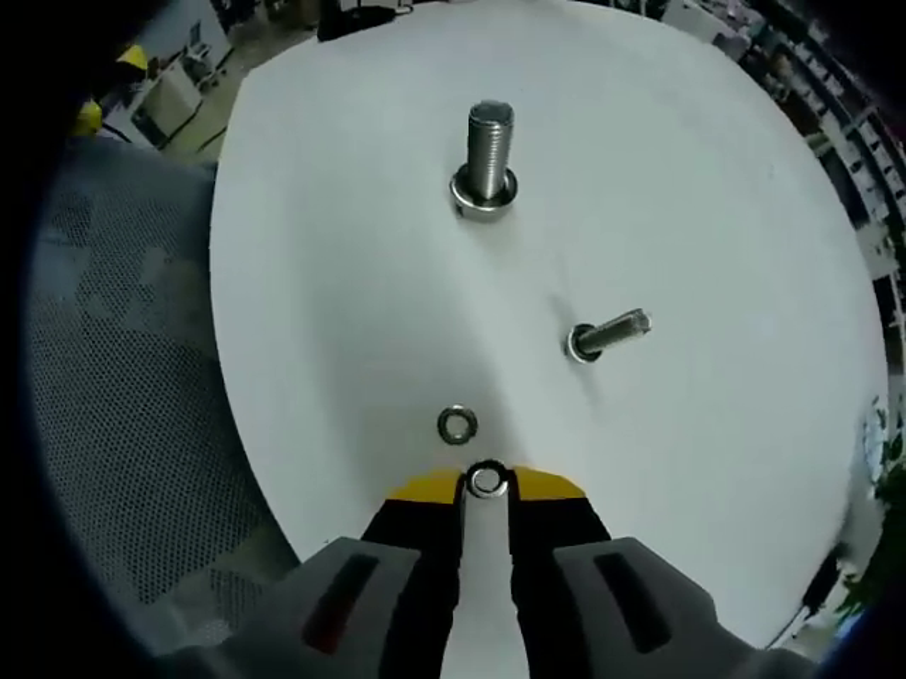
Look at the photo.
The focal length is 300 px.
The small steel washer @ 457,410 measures 1.9 cm across.
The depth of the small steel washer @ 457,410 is 14.1 cm.
